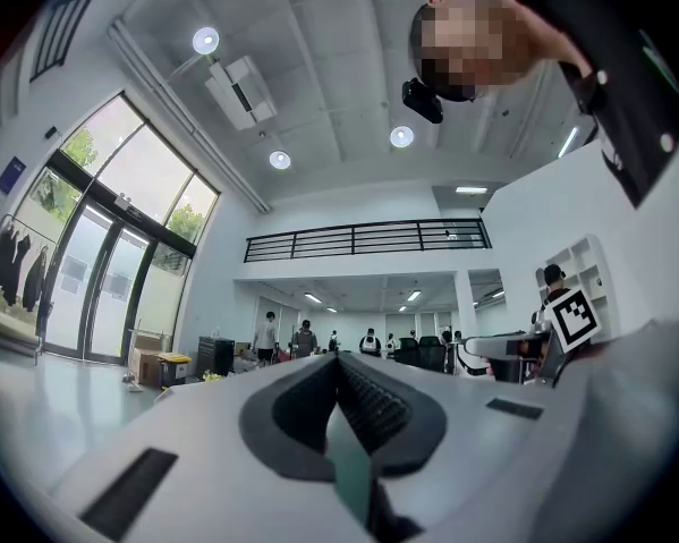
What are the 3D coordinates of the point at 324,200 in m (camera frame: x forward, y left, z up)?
(4.726, 0.419, 2.081)

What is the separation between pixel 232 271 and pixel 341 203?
3.547 m

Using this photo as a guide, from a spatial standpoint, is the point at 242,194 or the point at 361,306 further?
the point at 361,306

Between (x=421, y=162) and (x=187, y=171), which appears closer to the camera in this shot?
(x=187, y=171)

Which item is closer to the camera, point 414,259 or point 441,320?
point 414,259

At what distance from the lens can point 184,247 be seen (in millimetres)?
2962

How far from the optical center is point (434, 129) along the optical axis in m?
3.629

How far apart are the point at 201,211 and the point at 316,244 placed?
314.2 cm

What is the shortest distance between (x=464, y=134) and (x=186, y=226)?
7.933 meters

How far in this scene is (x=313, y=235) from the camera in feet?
14.223

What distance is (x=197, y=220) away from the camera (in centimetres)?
337.2

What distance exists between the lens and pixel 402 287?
4876mm

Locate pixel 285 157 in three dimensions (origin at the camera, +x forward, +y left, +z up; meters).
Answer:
(3.594, 1.313, 2.813)

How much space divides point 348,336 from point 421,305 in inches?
132.86

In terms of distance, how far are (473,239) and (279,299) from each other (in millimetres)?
6531

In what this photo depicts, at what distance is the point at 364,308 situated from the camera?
23.539 feet

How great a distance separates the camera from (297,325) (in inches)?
311.09

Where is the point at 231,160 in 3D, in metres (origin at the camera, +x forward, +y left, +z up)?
(3.713, 2.948, 3.078)

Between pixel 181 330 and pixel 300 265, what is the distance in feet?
9.780

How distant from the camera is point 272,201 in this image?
4.950 m

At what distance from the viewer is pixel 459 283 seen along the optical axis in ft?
9.859

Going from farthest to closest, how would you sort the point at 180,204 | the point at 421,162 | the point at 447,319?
1. the point at 447,319
2. the point at 421,162
3. the point at 180,204

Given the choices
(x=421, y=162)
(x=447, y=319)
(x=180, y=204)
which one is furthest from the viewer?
(x=447, y=319)
